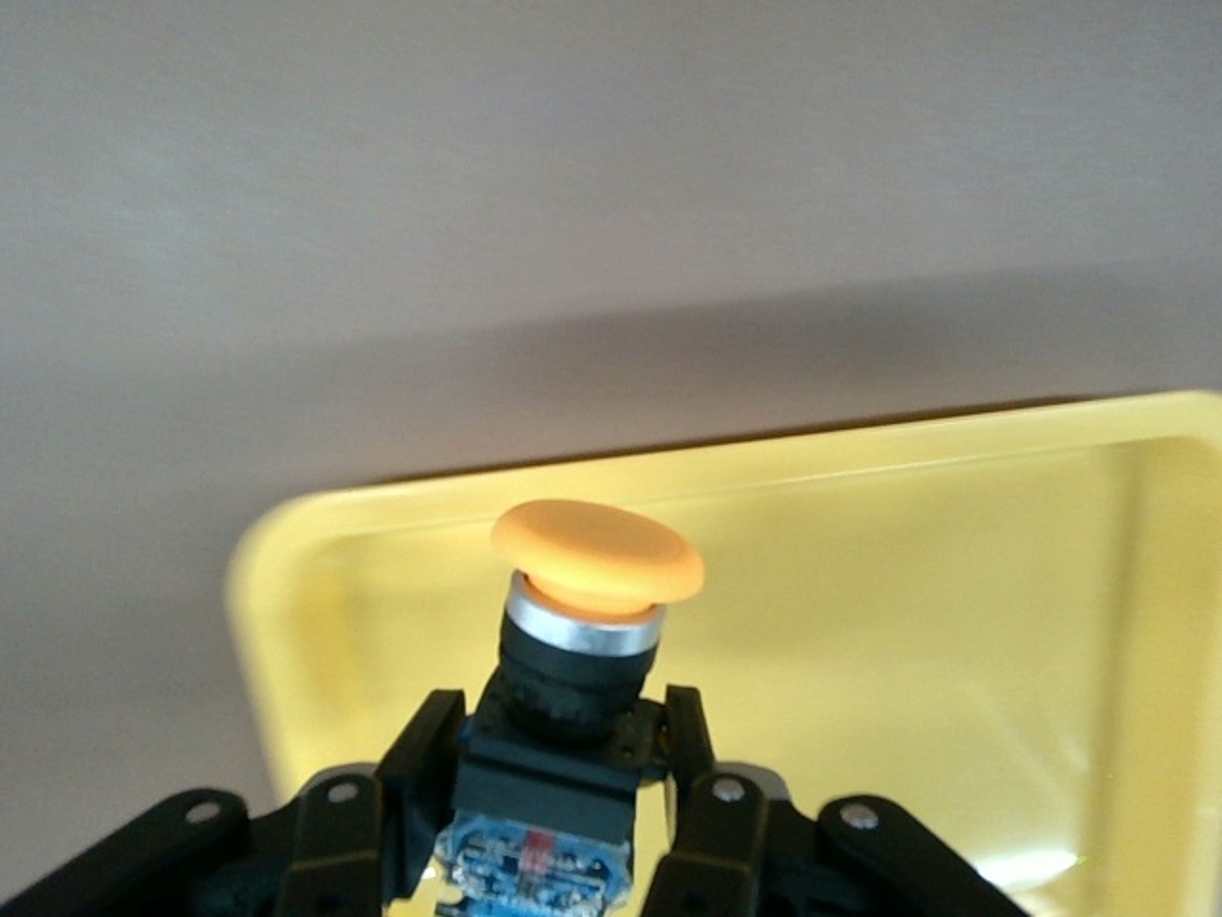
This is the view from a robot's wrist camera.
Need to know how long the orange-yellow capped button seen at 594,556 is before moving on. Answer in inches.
~1.5 inches.
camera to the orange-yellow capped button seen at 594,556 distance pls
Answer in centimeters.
~12.8 centimeters.
